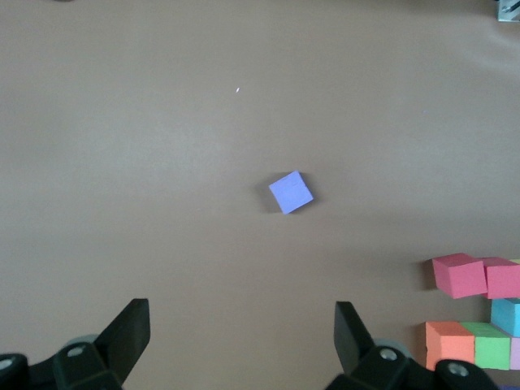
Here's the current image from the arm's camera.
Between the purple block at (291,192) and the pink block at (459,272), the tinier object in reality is the purple block.
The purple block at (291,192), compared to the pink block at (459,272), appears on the left side in the image.
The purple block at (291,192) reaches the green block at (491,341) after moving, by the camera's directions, 36.3 cm to the right, 26.9 cm down and 0.1 cm back.
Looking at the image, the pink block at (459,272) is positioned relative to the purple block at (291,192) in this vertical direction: down.
